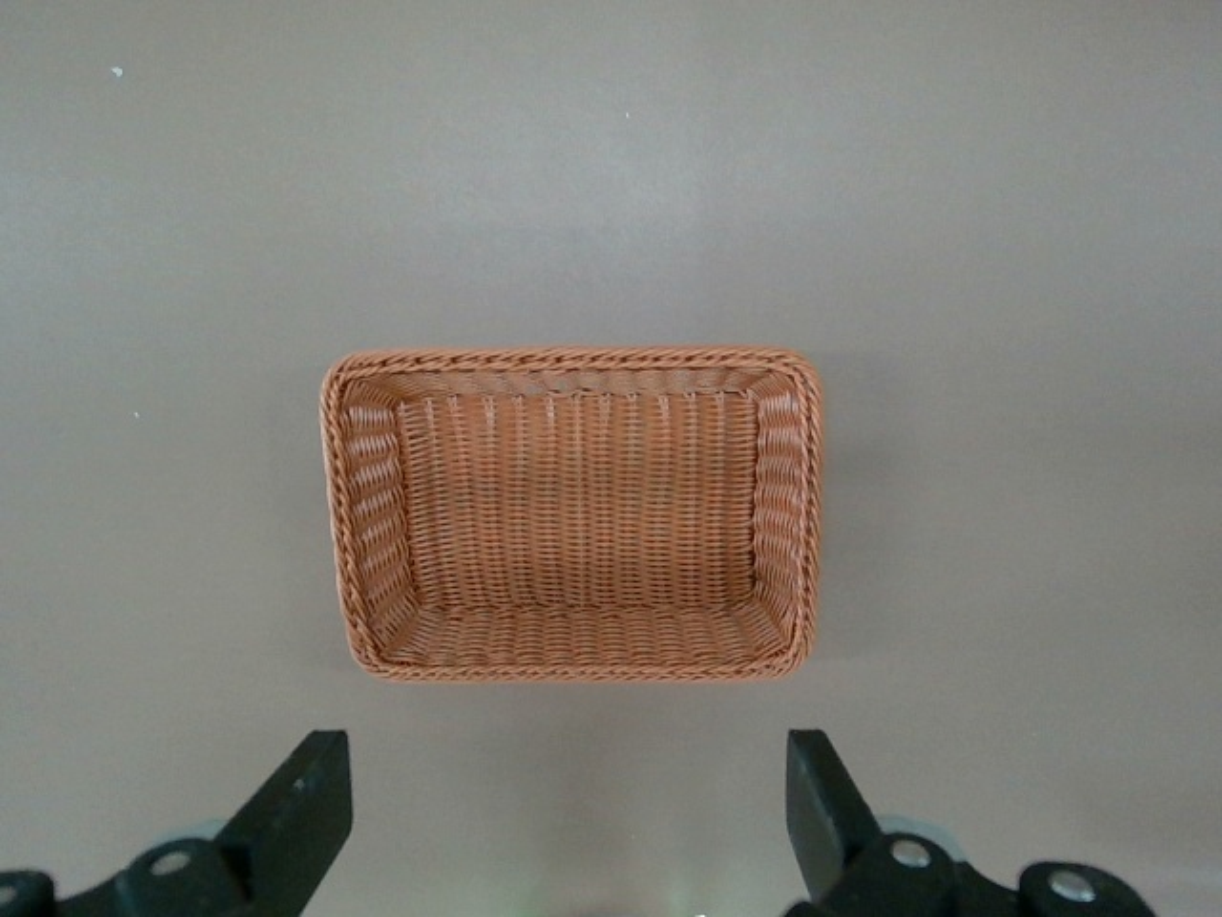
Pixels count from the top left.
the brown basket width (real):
241 millimetres.
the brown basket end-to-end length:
340 millimetres.
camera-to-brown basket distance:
580 millimetres.
